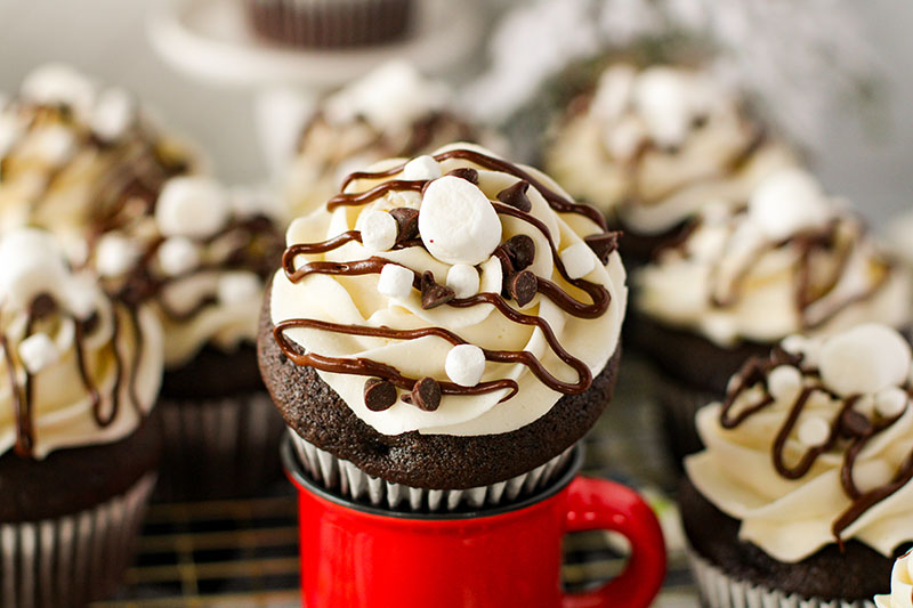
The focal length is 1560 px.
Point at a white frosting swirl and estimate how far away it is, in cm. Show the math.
Position in the image: (452, 318)
Opposite edges: (274, 294), (620, 329)
Size in the image = √((620 − 274)² + (329 − 294)²) = 348 px
Real size ≈ 7.0 cm
Distance = focal length × real size / size in the image = 1560 × 7.0 / 348 = 31.4 cm
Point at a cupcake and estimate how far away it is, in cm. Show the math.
Position in the image: (443, 332)
Opposite edges: (306, 465), (583, 205)
Size in the image = √((583 − 306)² + (465 − 205)²) = 380 px
Real size ≈ 7.7 cm
Distance = focal length × real size / size in the image = 1560 × 7.7 / 380 = 31.6 cm
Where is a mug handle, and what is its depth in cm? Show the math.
Position in the image: (628, 524)
Opposite edges: (599, 479), (638, 607)
Size in the image = √((638 − 599)² + (607 − 479)²) = 134 px
Real size ≈ 3.0 cm
Distance = focal length × real size / size in the image = 1560 × 3.0 / 134 = 34.9 cm
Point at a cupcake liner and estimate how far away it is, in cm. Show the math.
Position in the image: (414, 495)
Opposite edges: (312, 477), (560, 472)
Size in the image = √((560 − 312)² + (477 − 472)²) = 248 px
Real size ≈ 5.2 cm
Distance = focal length × real size / size in the image = 1560 × 5.2 / 248 = 32.7 cm
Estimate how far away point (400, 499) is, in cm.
32.6
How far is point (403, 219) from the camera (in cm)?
31.3
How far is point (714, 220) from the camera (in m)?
0.466
